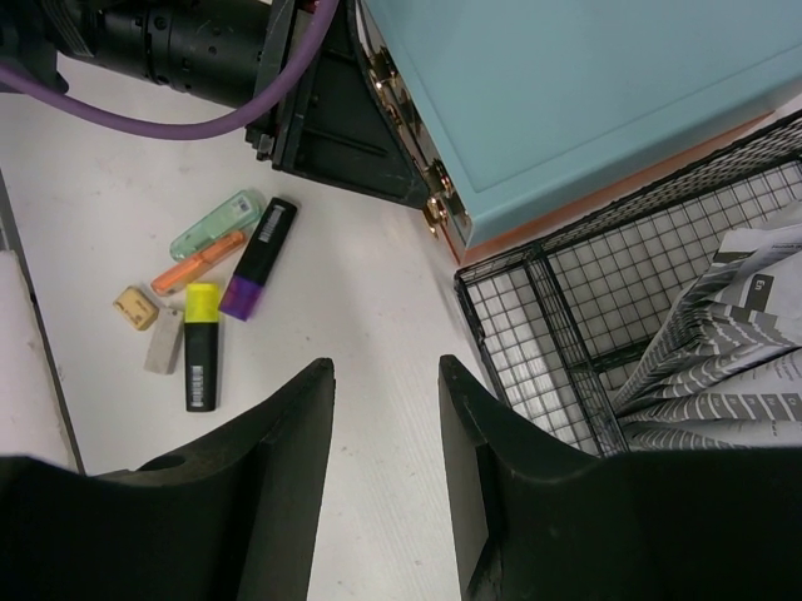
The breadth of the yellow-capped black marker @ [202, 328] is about 26 millimetres.
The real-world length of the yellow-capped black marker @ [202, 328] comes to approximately 103 millimetres.
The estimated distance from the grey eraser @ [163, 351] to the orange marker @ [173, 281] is 58 millimetres.
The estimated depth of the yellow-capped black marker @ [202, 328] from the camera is 398 millimetres.
